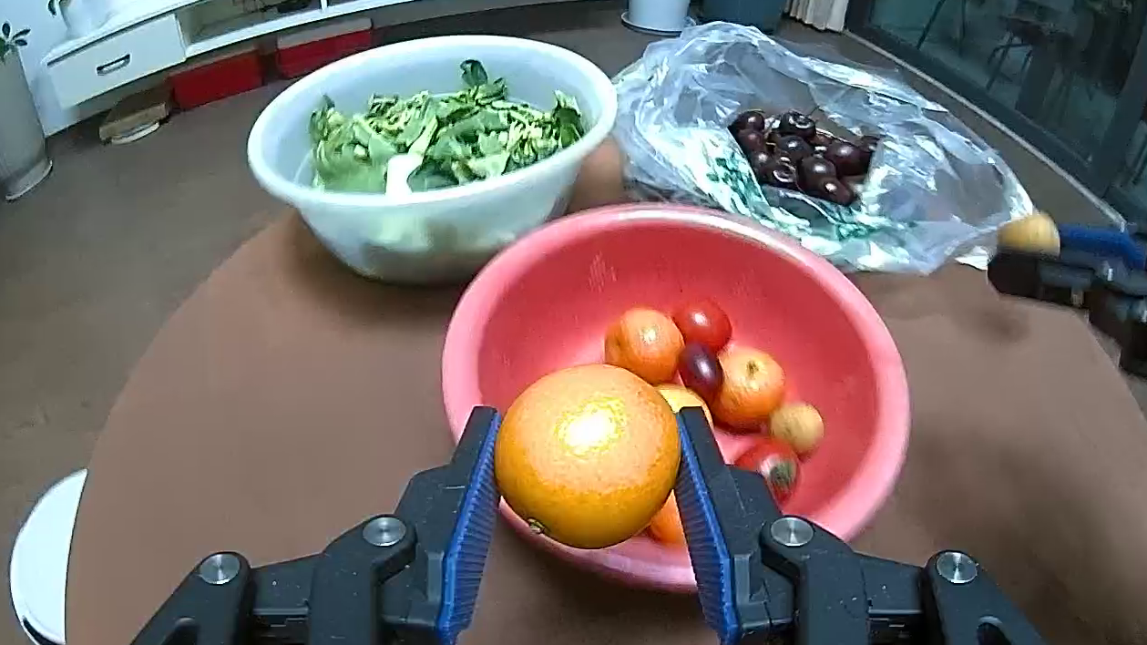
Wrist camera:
Question: Need depth of the pink bowl from the camera. Roughly is fine. Tell me briefly.
Answer: The range from the camera to the pink bowl is 11 inches.

Question: 3 inches of clearance, enough for the orange at (590, 439)? Return a boolean.
Answer: true

Question: Looking at this photo, what's the depth of the orange at (590, 439)? Roughly is fine. Tell me briefly.
Answer: From the lens, the orange at (590, 439) is about 4 inches away.

Question: Please compute the straight-line distance between the orange at (590, 439) and the pink bowl at (539, 308). Roughly is fine. Tell me briefly.
Answer: The straight-line distance between the orange at (590, 439) and the pink bowl at (539, 308) is 7 inches.

